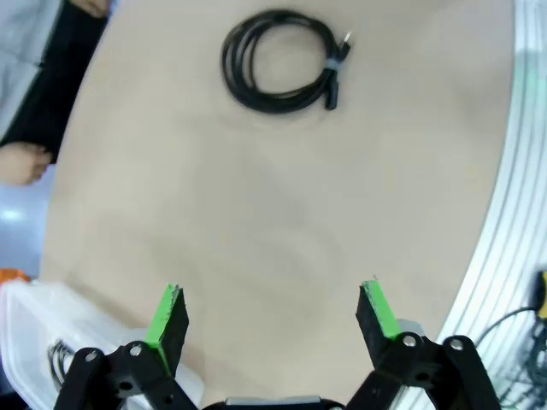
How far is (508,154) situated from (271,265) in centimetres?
44.1

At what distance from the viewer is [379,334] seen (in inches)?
4.08

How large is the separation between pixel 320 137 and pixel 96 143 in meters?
0.32

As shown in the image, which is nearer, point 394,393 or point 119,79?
point 394,393

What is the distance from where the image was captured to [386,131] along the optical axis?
323 millimetres

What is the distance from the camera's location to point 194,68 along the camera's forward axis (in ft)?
1.19

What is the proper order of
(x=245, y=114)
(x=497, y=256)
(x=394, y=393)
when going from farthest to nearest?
1. (x=497, y=256)
2. (x=245, y=114)
3. (x=394, y=393)

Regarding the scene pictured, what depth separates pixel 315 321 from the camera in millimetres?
343

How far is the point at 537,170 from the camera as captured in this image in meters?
0.41

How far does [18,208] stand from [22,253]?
298 mm

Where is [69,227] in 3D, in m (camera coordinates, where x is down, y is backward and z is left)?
(0.026, -0.409, 0.315)

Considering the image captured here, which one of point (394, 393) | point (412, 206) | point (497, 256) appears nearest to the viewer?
point (394, 393)

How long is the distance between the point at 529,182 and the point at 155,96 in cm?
61.8

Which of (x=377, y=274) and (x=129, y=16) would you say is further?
(x=129, y=16)

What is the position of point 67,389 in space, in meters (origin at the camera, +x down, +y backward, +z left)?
(0.055, -0.069, 0.063)

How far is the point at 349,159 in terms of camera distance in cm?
33.2

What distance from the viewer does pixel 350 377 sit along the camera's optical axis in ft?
1.10

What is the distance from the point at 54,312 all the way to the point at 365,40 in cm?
51.6

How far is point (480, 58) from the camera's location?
0.29 m

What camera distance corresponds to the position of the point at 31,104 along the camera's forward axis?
17.56 inches

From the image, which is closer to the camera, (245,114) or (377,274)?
(377,274)

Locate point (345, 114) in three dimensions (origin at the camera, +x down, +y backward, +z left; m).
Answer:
(-0.109, -0.331, -0.082)

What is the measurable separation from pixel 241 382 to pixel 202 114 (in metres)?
0.34
